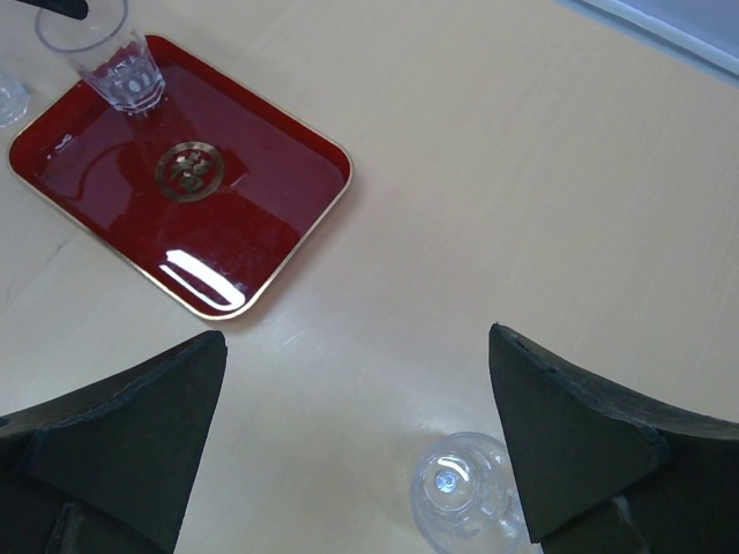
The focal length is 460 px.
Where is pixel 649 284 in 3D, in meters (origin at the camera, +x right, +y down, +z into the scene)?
(0.213, 0.003, 0.348)

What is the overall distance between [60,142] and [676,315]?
19.83 inches

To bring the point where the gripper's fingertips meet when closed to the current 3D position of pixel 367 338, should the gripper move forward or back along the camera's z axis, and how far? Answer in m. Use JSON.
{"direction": "forward", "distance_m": 0.179}

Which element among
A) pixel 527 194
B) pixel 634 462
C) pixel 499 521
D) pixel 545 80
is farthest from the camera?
pixel 545 80

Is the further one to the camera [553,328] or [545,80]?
[545,80]

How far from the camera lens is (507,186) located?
14.65 inches

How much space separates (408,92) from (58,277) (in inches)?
12.50

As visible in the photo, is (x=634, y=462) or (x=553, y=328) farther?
(x=553, y=328)

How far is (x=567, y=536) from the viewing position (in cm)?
9.1

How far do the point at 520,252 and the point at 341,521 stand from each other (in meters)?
0.230

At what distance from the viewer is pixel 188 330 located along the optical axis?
326mm

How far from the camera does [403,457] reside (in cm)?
30.3

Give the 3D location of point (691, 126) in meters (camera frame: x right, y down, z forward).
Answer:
(0.281, -0.135, 0.396)

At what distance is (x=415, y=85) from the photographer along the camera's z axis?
0.402 metres

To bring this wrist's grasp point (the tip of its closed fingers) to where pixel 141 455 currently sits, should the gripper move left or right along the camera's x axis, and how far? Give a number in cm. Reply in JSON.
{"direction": "left", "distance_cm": 4.3}

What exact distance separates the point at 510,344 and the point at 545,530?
46mm

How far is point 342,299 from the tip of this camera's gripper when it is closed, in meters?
0.189

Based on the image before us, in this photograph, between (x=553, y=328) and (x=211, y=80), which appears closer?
(x=553, y=328)

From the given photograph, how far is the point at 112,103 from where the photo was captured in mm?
373

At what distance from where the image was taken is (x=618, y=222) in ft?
1.195

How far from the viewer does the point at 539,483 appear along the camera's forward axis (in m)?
0.105

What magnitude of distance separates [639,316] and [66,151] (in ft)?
1.538

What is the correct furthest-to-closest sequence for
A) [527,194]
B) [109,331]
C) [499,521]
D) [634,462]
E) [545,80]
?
[545,80]
[527,194]
[109,331]
[499,521]
[634,462]

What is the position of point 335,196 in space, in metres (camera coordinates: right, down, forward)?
(-0.029, -0.066, 0.360)

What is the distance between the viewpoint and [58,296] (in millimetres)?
332

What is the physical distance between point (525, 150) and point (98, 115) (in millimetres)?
361

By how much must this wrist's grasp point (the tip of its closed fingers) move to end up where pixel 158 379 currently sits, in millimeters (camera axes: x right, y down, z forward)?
(-43, 3, -47)
